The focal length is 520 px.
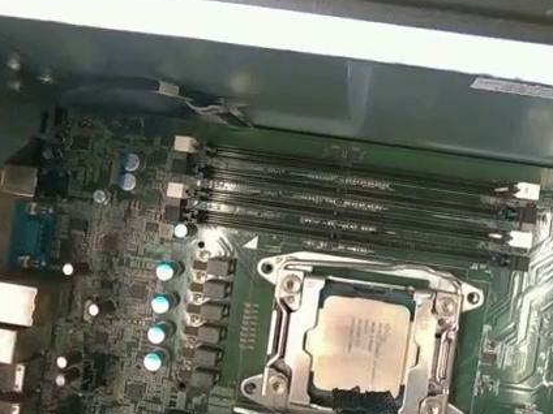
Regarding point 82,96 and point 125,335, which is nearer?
point 82,96

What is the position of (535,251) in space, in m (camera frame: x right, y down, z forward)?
(0.118, 0.020, 0.223)

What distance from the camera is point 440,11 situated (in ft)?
0.278

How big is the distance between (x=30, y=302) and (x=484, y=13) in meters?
0.211

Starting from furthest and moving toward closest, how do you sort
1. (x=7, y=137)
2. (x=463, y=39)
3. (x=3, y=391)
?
1. (x=3, y=391)
2. (x=7, y=137)
3. (x=463, y=39)

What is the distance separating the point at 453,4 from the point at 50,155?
216mm

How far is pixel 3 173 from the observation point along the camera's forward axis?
0.763 ft

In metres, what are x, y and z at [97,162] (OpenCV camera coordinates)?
(-0.084, -0.021, 0.255)

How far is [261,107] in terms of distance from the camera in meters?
0.210

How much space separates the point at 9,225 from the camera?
243mm

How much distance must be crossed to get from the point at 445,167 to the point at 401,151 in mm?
21

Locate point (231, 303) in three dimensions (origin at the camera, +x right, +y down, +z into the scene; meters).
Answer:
(-0.020, 0.045, 0.243)

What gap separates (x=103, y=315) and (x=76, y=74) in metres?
0.113

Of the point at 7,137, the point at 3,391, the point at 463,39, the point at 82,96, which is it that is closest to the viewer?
the point at 463,39

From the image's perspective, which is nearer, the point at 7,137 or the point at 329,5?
the point at 329,5

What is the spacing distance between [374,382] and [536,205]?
0.343 feet

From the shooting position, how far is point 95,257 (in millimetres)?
253

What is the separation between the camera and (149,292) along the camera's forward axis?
24.9 centimetres

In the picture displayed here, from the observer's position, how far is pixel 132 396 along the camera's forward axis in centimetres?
24.8

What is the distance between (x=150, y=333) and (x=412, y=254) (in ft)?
0.408

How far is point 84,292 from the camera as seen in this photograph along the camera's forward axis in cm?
25.4

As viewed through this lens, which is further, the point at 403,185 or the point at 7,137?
the point at 403,185

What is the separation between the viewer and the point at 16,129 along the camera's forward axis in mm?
200
